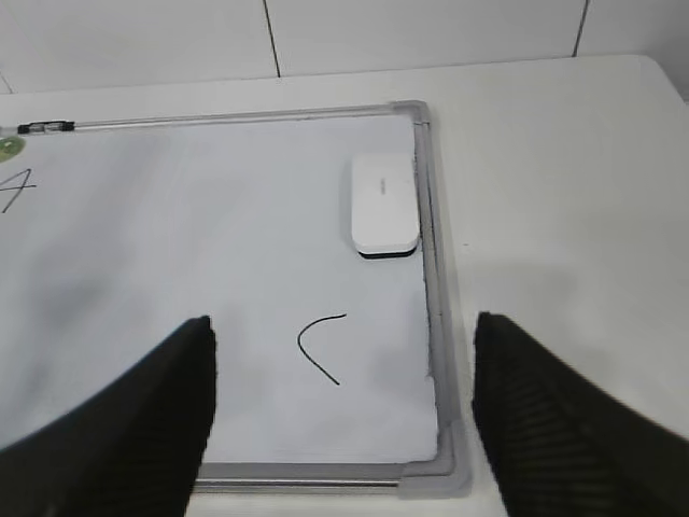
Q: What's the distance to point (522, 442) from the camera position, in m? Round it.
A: about 0.09 m
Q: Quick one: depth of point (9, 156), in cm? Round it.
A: about 67 cm
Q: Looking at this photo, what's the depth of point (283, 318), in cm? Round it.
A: about 46 cm
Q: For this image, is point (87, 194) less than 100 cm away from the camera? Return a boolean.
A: true
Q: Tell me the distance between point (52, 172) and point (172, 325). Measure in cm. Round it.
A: about 30 cm
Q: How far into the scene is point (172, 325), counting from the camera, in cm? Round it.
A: about 47 cm
